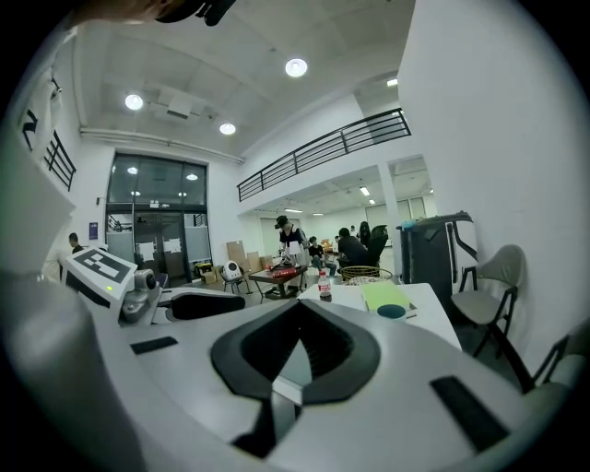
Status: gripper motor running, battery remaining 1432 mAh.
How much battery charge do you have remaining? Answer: I have 1432 mAh of battery remaining.
I need to know which is nearer the camera, the spot @ (392, 312) or the spot at (375, 175). Tell me briefly. Answer: Closer: the spot @ (392, 312)
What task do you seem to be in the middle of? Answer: Unclear; no object is visibly being handled.
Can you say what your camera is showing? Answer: It's a wide, fisheye view of a bright white indoor room with a balcony, tables, chairs and several people in the background.
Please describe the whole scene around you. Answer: You are in a tall white room with round ceiling lights, a balcony with a dark railing and large glass doors at the back. A white table with a bottle and some green sheets on it is ahead, with a grey chair to the right. Several people are further back, one of them standing and wearing something dark over the eyes, and there are cardboard boxes near the doors.
